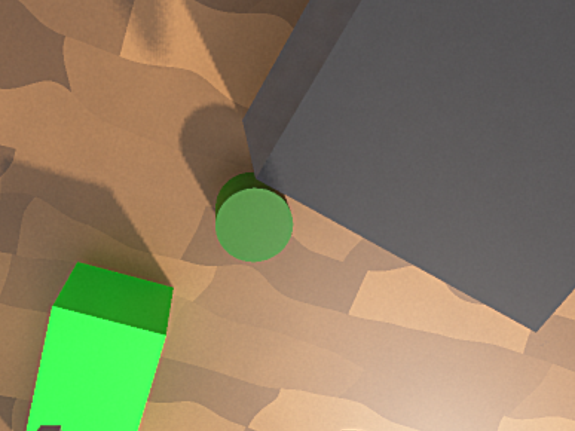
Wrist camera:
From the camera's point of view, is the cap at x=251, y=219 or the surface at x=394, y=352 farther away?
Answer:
The surface at x=394, y=352
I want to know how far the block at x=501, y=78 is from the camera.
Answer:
9.0 cm
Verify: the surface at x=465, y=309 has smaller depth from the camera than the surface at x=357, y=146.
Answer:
No
